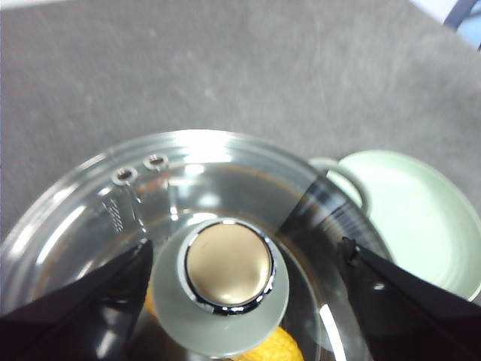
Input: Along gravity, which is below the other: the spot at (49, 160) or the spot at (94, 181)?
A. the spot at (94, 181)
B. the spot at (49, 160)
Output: B
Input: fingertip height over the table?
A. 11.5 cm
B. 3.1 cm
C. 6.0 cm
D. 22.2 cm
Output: D
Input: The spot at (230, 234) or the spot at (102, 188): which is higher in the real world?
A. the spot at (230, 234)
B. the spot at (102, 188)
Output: A
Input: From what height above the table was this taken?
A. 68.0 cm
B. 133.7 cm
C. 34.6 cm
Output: C
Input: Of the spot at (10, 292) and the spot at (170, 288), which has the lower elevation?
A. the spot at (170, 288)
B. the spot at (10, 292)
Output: B
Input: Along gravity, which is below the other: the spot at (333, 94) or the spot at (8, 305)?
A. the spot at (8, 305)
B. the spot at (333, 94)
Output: B
